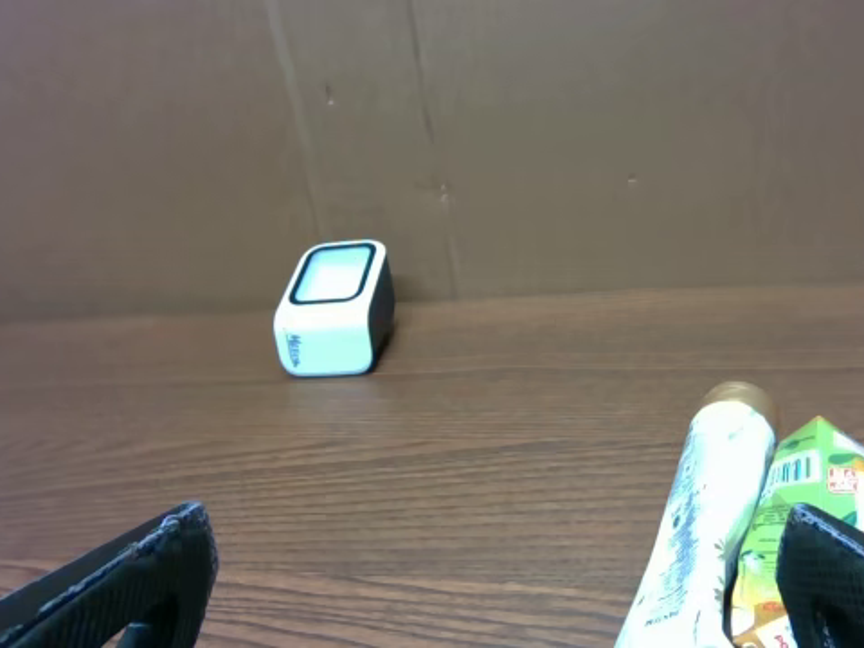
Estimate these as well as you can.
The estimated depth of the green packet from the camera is 0.276 m.
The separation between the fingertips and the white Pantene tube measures 0.175 m.
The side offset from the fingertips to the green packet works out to 0.158 m right.
